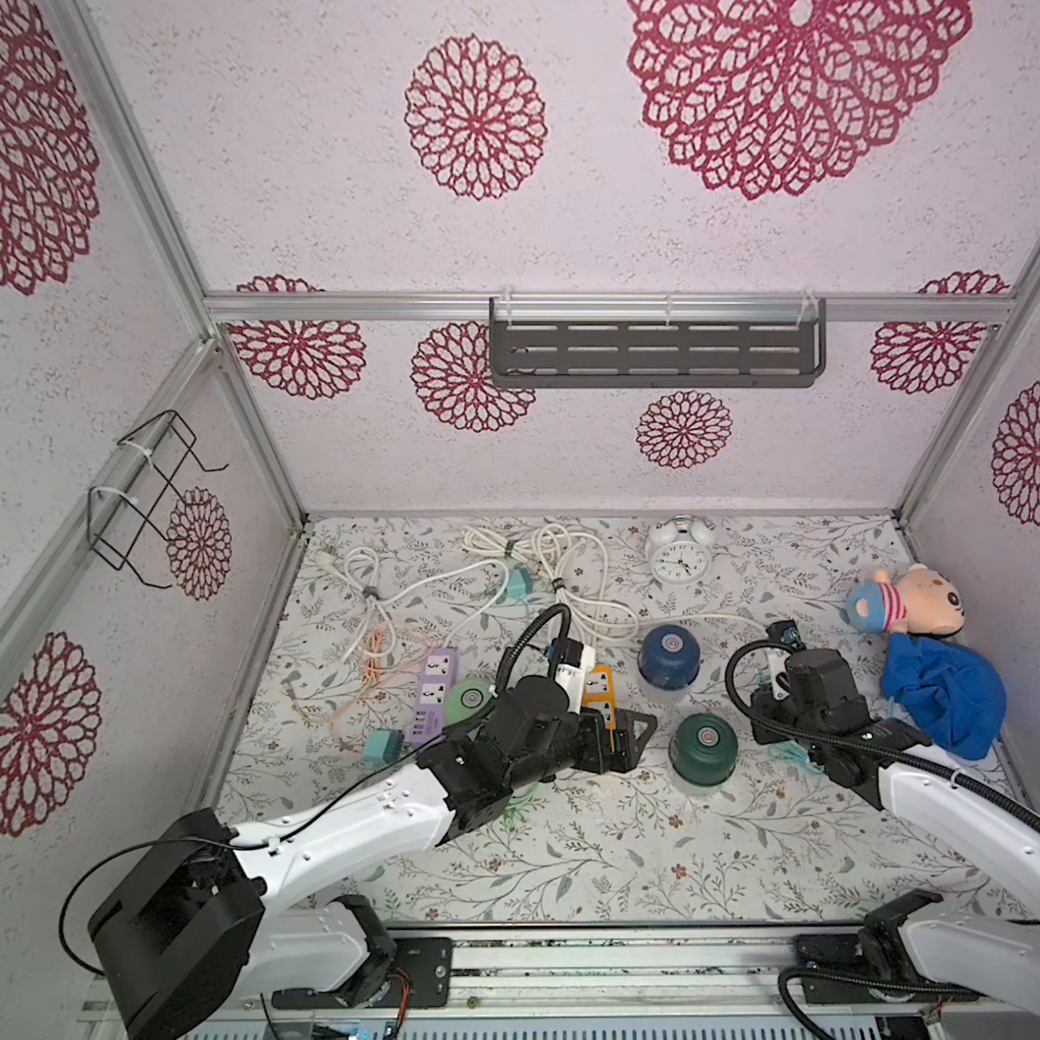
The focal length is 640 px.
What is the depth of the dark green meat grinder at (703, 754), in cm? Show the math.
Edges: (669, 754), (737, 754)
Physical size: about 8.7 cm
Apparent size = 737 - 669 = 68 px
Distance from the camera = focal length * physical size / apparent size = 640 * 8.7 / 68 = 81.9 cm
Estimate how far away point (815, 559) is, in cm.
117.4
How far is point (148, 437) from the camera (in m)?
0.811
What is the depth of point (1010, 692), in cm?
101.7
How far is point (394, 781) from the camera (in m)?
0.564
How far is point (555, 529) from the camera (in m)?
1.168
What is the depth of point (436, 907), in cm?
80.5
